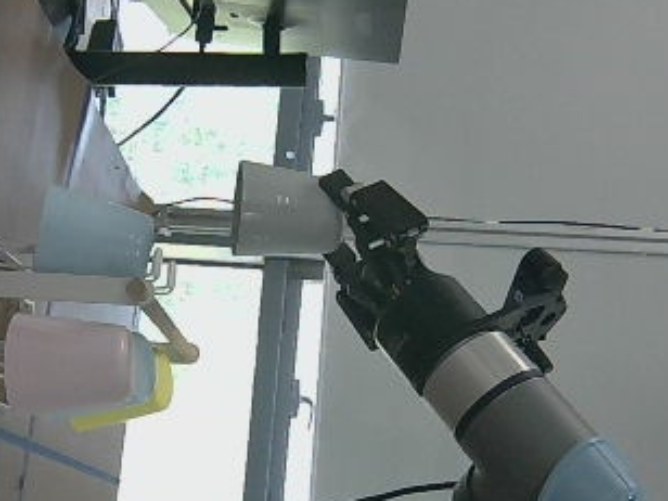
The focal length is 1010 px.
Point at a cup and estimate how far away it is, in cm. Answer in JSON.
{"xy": [90, 235], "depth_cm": 72.6}
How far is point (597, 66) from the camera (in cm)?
265.8
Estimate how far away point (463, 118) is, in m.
2.676
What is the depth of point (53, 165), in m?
1.022
